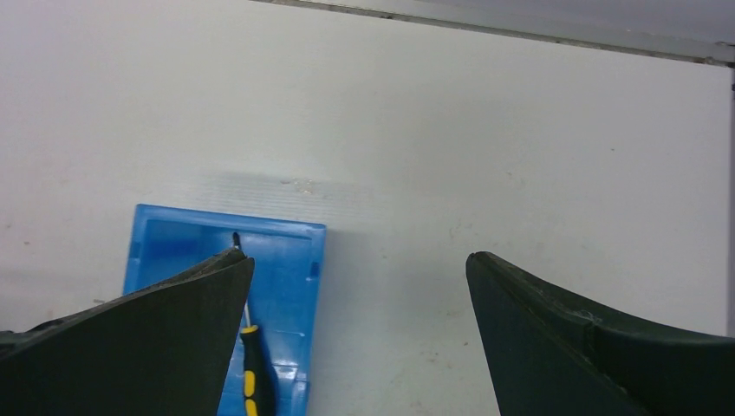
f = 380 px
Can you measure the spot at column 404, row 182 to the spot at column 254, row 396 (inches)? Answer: about 11 inches
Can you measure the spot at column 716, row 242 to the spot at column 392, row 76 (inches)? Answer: about 17 inches
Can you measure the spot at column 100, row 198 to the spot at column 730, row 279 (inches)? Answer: about 29 inches
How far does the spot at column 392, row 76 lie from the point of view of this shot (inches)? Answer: about 17 inches
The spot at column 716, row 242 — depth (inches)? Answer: about 17 inches
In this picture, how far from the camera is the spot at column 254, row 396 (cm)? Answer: about 37 centimetres
